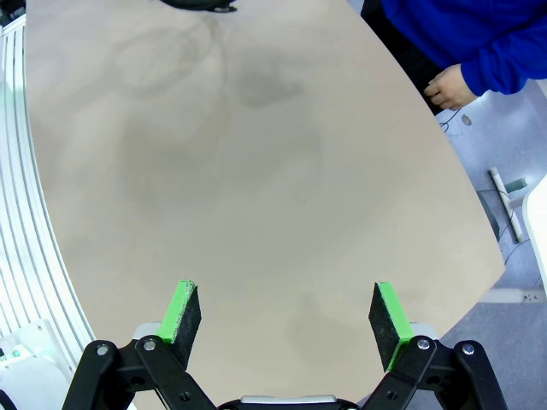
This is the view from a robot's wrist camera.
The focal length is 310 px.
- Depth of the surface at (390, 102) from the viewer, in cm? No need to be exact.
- Around 46 cm
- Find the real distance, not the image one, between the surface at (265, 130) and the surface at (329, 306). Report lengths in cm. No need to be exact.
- Around 24 cm
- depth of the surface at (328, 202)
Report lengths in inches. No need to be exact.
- Around 16 in
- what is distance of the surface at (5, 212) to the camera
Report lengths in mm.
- Around 450 mm
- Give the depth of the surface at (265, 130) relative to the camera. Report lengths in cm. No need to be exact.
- Around 41 cm
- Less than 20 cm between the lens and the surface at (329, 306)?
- No
